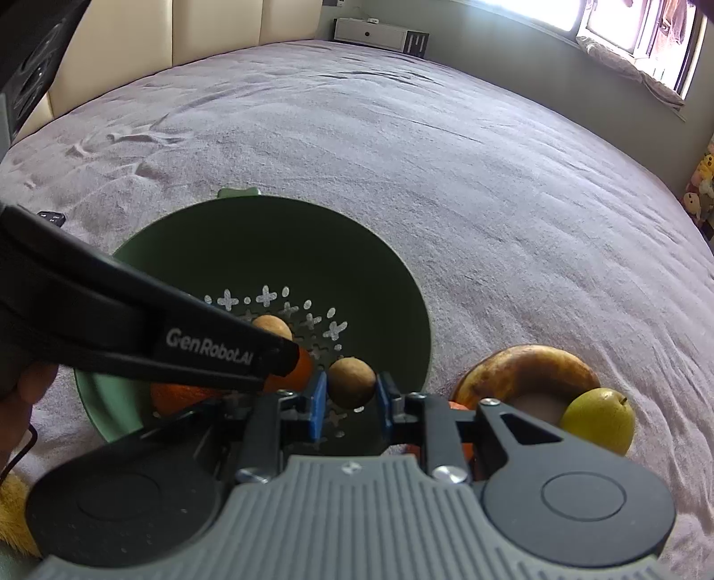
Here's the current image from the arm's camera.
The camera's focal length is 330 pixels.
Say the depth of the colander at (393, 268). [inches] About 7.9 in.
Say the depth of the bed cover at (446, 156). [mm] About 485 mm.
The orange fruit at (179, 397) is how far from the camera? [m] About 0.158 m.
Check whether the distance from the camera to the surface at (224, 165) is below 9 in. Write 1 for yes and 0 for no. 0
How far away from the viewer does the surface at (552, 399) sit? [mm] About 217 mm.
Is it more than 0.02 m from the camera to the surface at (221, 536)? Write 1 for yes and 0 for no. 1
